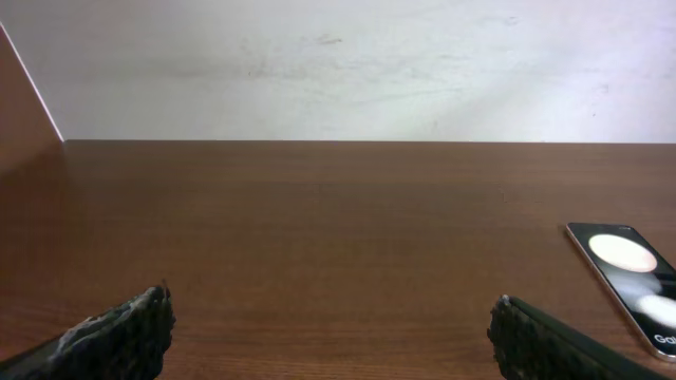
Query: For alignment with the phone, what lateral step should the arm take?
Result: right 287 mm
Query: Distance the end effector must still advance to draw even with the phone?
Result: 187 mm
